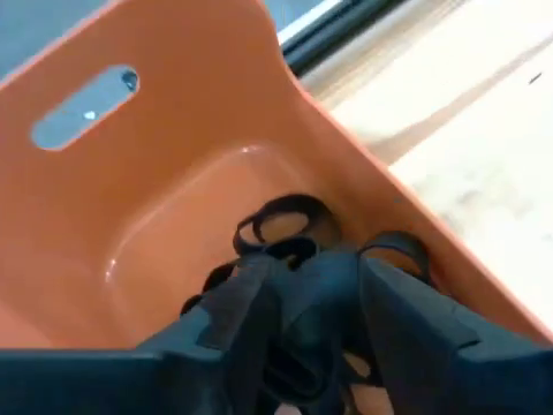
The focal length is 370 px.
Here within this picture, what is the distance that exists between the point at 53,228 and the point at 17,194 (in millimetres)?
29

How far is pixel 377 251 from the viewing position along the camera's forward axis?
170mm

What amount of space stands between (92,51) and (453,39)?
0.228 meters

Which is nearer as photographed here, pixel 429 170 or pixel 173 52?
pixel 173 52

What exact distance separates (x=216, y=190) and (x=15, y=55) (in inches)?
72.95

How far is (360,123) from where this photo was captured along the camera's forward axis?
250mm

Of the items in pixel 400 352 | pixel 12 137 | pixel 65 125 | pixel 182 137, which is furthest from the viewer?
pixel 182 137

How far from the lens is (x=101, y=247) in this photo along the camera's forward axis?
241 mm

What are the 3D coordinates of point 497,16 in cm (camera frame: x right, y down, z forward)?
(15.4, -13.3, 25.5)

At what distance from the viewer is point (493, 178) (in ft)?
0.724

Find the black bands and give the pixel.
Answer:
(283, 221)

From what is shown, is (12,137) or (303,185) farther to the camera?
(303,185)

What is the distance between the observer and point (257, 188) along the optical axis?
24.8cm

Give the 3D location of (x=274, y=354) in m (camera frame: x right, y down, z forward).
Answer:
(-0.001, 0.064, 0.162)

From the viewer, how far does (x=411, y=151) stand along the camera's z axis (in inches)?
9.32

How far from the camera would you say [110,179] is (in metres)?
0.221

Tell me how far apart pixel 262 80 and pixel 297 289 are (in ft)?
0.354

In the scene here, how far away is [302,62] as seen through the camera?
0.864 ft
